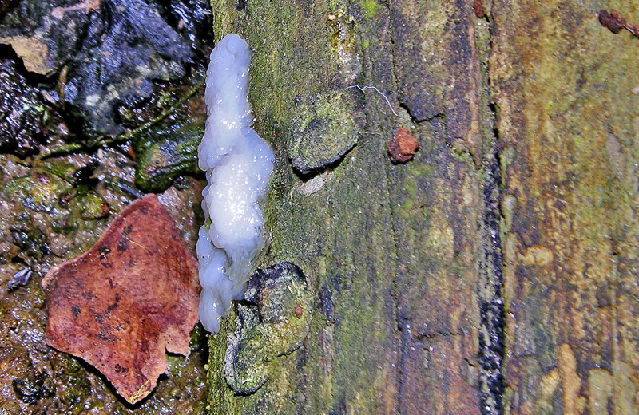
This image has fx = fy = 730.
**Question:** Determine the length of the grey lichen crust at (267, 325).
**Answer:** 20 mm

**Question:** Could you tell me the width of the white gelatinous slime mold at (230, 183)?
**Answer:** 9 mm

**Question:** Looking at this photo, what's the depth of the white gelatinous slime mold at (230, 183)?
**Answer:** 119 mm

